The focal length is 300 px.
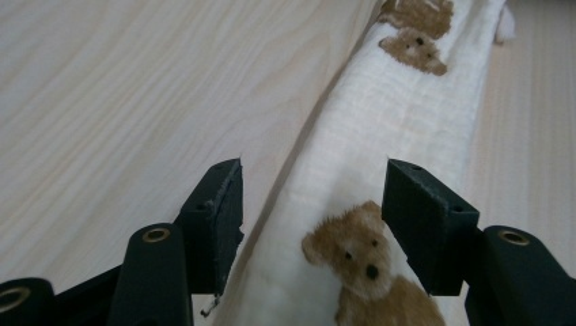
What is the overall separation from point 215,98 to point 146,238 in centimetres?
10.3

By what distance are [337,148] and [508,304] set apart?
0.274 ft

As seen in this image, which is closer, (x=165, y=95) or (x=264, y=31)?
(x=165, y=95)

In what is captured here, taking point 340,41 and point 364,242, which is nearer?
point 364,242

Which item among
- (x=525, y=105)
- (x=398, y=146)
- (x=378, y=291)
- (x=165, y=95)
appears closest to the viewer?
(x=378, y=291)

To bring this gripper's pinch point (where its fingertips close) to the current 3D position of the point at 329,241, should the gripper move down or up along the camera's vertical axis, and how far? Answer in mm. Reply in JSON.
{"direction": "down", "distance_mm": 23}

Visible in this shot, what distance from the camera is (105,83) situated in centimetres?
15.0

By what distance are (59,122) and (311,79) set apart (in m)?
0.128

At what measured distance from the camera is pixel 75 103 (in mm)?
143

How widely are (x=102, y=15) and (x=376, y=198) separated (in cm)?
18.4

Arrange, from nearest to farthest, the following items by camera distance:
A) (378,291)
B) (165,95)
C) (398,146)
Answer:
(378,291), (398,146), (165,95)

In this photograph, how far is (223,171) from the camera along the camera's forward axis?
8.7cm

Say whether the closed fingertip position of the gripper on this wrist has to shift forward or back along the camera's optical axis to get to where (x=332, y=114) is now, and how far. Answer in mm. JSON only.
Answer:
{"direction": "forward", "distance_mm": 22}

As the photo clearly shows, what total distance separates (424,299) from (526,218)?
0.261 feet

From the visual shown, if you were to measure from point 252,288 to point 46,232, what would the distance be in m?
0.086

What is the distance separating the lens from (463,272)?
70mm

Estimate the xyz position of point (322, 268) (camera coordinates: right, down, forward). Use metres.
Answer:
(0.013, 0.038, 0.105)

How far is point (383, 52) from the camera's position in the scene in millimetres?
153

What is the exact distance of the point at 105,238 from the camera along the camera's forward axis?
117 millimetres

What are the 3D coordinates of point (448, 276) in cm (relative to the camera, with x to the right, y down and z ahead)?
(3.9, 2.8, 7.1)

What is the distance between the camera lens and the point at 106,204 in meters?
0.123

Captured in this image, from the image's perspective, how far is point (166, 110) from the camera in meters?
0.147

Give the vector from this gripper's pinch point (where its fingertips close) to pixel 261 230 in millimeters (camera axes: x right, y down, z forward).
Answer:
(-21, 22, 13)

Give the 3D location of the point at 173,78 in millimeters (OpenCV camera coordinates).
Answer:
(-60, -45, 156)

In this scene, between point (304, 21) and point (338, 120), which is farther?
point (304, 21)

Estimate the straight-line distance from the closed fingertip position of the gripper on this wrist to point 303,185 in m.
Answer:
0.007

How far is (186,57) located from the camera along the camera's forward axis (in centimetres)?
16.4
